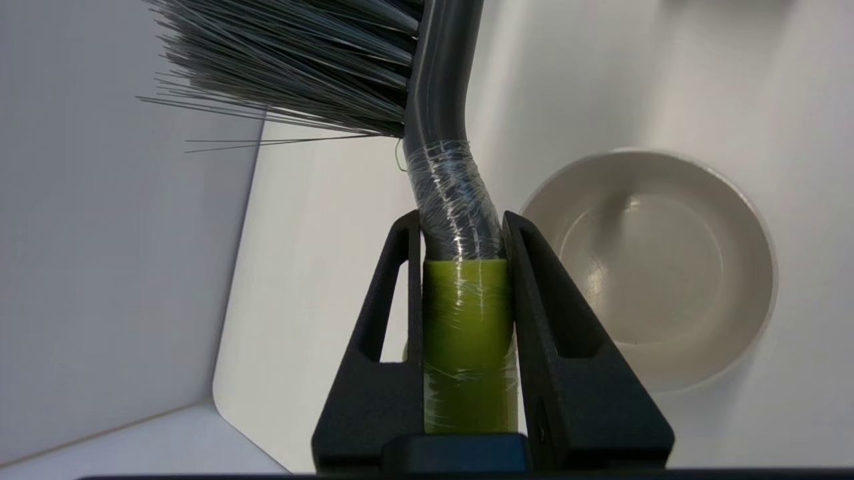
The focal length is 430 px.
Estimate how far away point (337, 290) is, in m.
0.368
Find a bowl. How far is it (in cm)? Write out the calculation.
Location: (650, 227)
Opposite edges: (598, 154), (741, 355)
Apparent span = sqrt((741 - 598)^2 + (355 - 154)^2) = 247 px
Actual span: about 12.6 cm
Distance = focal length * actual span / apparent span = 430 * 12.6 / 247 = 21.9 cm
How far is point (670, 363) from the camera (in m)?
0.237
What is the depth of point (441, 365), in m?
0.103
